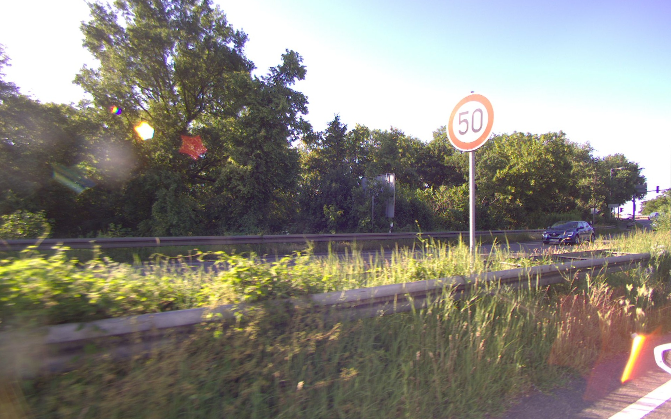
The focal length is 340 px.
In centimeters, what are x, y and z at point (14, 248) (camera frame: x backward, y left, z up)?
(-250, 235, -26)

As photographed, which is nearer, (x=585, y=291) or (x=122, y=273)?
(x=585, y=291)

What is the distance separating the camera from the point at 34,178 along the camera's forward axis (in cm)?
2187

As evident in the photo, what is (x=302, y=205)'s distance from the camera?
1894 cm

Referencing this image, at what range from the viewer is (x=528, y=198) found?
31195mm

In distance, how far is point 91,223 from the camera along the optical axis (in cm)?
2267

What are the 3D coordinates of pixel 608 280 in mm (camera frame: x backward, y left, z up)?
(-5485, -4307, -1043)

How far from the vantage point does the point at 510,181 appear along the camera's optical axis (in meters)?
32.3

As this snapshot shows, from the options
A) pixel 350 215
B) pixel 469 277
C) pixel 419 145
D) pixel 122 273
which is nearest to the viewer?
pixel 469 277

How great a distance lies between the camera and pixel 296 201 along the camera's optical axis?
19.3 m

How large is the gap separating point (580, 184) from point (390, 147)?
2370 centimetres

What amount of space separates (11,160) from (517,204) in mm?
35519

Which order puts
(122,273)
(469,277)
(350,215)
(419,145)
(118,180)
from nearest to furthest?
1. (469,277)
2. (122,273)
3. (350,215)
4. (118,180)
5. (419,145)

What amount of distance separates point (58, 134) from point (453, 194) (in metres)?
28.2

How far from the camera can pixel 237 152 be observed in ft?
68.4

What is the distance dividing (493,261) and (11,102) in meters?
33.0

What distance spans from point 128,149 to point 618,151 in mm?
77714

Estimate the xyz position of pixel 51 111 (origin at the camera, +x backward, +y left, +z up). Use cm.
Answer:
(-2254, 1877, 635)

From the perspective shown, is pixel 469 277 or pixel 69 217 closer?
pixel 469 277

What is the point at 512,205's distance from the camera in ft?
94.7

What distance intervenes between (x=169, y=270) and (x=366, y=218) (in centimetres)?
1020

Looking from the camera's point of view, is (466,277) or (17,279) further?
(17,279)

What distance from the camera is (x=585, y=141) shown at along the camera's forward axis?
4212 centimetres
